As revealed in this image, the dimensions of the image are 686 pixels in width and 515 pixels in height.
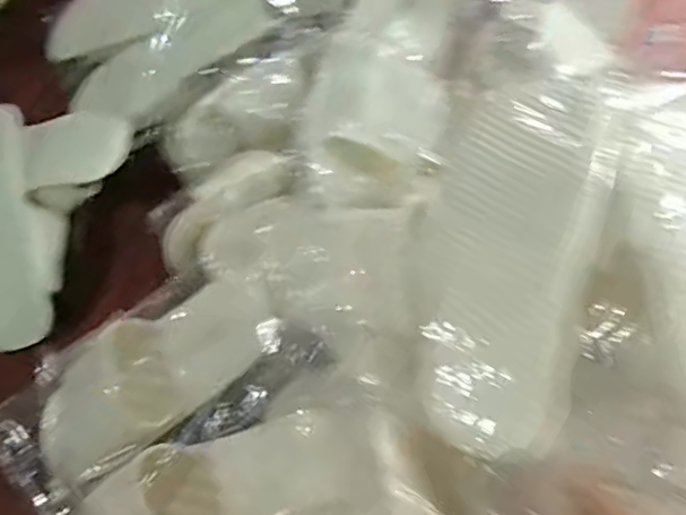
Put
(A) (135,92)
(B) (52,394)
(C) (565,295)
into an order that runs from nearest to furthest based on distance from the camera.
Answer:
1. (C) (565,295)
2. (B) (52,394)
3. (A) (135,92)

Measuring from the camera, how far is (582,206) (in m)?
0.390

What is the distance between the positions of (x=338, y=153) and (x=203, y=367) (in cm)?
21.1

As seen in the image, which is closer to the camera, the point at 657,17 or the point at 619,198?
the point at 619,198

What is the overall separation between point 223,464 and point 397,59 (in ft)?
1.198

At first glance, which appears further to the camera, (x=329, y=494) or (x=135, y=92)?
(x=135, y=92)

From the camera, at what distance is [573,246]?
0.390 meters

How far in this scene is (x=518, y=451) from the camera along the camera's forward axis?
0.369m

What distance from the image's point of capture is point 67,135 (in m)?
0.651

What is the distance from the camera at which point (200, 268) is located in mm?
548

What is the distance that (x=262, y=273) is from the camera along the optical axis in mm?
506

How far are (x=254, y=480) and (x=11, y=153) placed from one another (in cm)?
38.3

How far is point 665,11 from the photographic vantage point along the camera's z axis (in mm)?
580

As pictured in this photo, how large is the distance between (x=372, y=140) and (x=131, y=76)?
0.260m

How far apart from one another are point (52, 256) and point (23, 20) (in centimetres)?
35.8

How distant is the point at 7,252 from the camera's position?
1.998 feet

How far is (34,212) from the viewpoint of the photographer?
61.0 cm

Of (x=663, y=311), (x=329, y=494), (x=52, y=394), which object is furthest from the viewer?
(x=52, y=394)

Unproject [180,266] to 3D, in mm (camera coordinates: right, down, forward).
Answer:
(-136, 8, 557)

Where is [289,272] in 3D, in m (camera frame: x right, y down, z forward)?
(-0.041, 0.011, 0.514)

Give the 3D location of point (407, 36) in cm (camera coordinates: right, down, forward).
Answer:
(5.7, -19.6, 59.1)

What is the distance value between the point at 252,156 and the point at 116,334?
0.190 metres

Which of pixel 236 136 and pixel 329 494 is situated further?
pixel 236 136
